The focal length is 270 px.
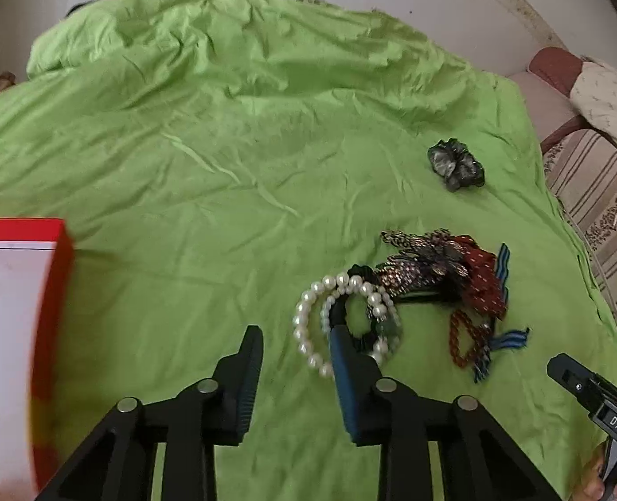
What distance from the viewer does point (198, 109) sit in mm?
296

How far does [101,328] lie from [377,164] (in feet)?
1.046

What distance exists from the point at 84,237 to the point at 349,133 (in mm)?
326

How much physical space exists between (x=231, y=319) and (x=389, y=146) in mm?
324

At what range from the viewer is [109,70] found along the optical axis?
0.747ft

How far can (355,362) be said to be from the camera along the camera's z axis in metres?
0.090

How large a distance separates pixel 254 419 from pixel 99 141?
0.298 metres

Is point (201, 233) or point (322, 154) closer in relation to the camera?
point (201, 233)

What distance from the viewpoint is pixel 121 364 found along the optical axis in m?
0.113

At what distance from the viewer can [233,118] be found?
0.940 ft

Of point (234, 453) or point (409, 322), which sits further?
point (409, 322)

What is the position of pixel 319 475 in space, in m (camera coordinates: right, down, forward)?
(0.007, 0.119, 0.108)

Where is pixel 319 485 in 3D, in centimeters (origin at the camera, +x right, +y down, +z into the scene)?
(0.8, 12.3, 10.4)

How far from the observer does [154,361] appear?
121 mm

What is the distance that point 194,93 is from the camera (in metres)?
0.310

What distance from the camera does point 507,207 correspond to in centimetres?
37.5

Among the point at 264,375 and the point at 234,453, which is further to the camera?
the point at 264,375

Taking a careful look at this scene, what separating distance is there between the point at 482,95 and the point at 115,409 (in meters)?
0.653

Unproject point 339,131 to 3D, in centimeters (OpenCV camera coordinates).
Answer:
(4.2, -15.8, 33.6)

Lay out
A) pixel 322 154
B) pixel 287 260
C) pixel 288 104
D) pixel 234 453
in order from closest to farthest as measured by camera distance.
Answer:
pixel 234 453
pixel 287 260
pixel 322 154
pixel 288 104

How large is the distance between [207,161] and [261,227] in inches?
3.66

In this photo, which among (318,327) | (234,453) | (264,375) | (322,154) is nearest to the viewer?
(234,453)

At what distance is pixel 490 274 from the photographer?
0.194m
